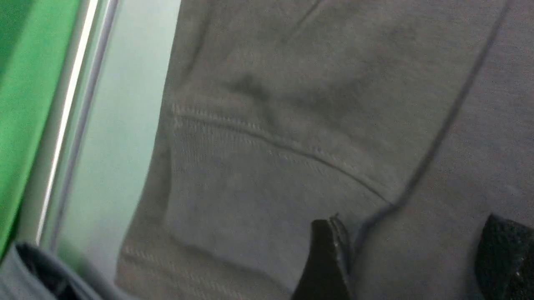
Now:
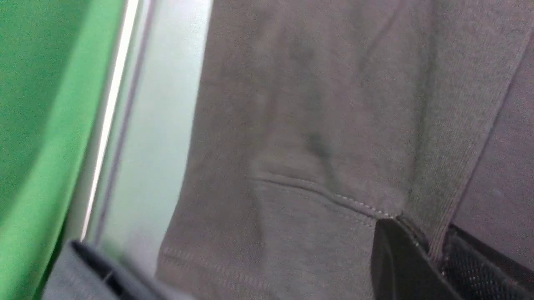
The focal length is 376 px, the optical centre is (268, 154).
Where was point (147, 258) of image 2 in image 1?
[106, 261]
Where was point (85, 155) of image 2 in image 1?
[41, 143]
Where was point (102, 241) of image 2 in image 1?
[58, 243]
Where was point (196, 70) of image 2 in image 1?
[170, 49]
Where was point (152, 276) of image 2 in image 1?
[111, 282]
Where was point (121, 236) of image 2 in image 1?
[79, 237]
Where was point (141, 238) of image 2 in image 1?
[101, 239]
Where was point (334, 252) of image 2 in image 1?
hidden
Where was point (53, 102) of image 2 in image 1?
[4, 80]
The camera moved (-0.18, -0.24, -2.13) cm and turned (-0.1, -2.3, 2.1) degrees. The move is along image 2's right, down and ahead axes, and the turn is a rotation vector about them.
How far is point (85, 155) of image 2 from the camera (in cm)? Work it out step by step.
Same point in image 1: (41, 143)
Lens distortion: small
Corrected for the turn = (41, 143) rotated by (0.1, 2.3, -2.1) degrees = (61, 150)
Parallax in x = 61 − 85 = -24 px
Pixels from centre = 61 − 268 = -207 px
Depth = (focal length × move right − pixels from centre × move ahead) ÷ parallax = (376 × (-0.18) − (-207) × (-2.13)) ÷ (-24) = (-67.68 − 440.91) ÷ (-24) = -508.59 ÷ (-24) = 21.2 cm
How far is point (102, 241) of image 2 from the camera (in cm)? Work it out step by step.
Same point in image 1: (58, 243)
Lens distortion: small
Corrected for the turn = (58, 243) rotated by (0.1, 2.3, -2.1) degrees = (81, 248)
Parallax in x = 81 − 102 = -21 px
Pixels from centre = 81 − 268 = -187 px
Depth = (focal length × move right − pixels from centre × move ahead) ÷ parallax = (376 × (-0.18) − (-187) × (-2.13)) ÷ (-21) = (-67.68 − 398.31) ÷ (-21) = -465.99 ÷ (-21) = 22.2 cm
